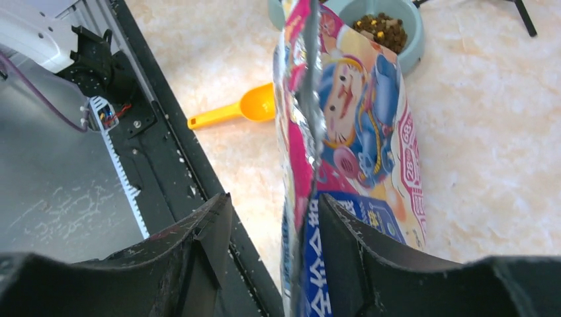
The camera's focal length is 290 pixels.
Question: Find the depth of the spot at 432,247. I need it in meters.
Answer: Its depth is about 0.399 m.

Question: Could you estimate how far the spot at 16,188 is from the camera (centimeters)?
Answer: I'd estimate 58.8 cm.

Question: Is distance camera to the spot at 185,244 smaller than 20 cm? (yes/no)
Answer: yes

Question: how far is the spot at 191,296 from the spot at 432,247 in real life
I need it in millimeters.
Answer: Around 404 mm, point to point.

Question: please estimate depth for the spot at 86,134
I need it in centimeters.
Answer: 58.0 cm or so.

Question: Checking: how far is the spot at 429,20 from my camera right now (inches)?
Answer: About 18.6 in from the camera.

